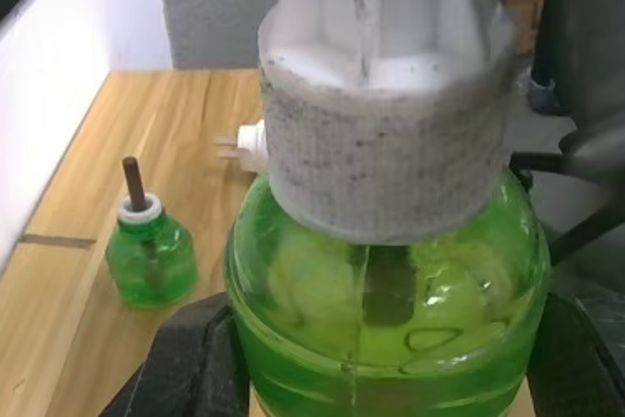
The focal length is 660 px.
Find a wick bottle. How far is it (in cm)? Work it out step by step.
Pixel: (150, 251)
Opposite edges: (133, 157), (159, 307)
Size in the image = sqrt((159 - 133)^2 + (307 - 157)^2) = 152 px
Actual size ≈ 7.9 cm
Distance from the camera = focal length * actual size / size in the image = 660 * 7.9 / 152 = 34.3 cm
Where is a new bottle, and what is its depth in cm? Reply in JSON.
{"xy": [381, 339], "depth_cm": 7.6}
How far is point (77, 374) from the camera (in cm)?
31.4
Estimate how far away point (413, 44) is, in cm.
6.0
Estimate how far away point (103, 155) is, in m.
0.455
